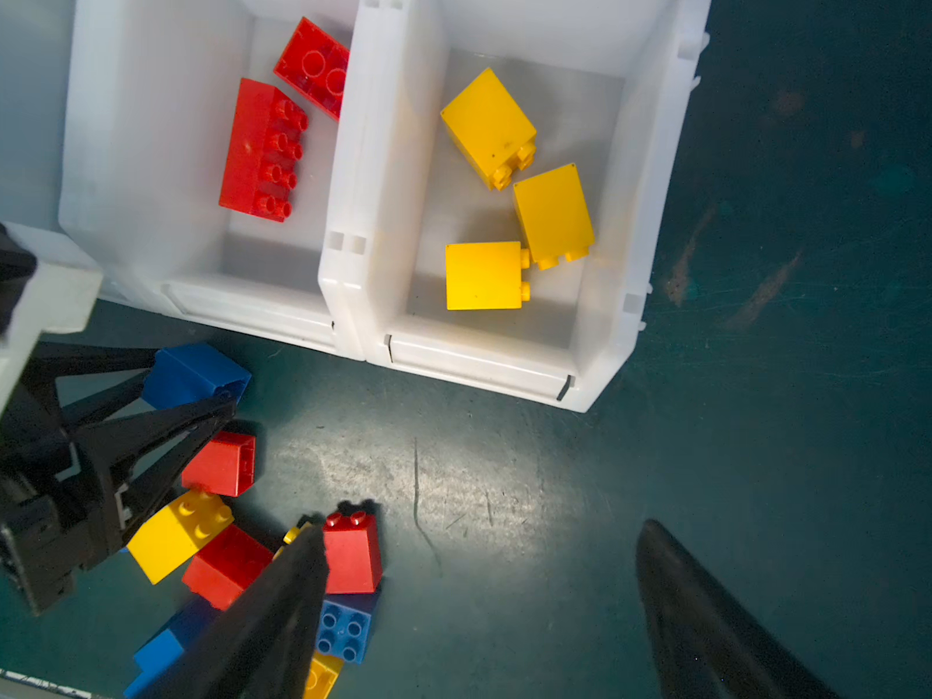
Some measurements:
Q1. If the yellow lego at (490, 129) and the blue lego at (195, 372) swapped places, on which side of the yellow lego at (490, 129) would the blue lego at (195, 372) then be in the image, left or right?
A1. Right.

Q2. If this image were a map with north pointing up, which of the blue lego at (195, 372) or the yellow lego at (490, 129) would lie further north?
A2. The yellow lego.

Q3. Working up from the photo's lower edge, would the blue lego at (195, 372) be met later than the yellow lego at (490, 129)?
A3. No.

Q4. Would shoving the blue lego at (195, 372) leftward bring it closer to the middle of the picture?
A4. No.

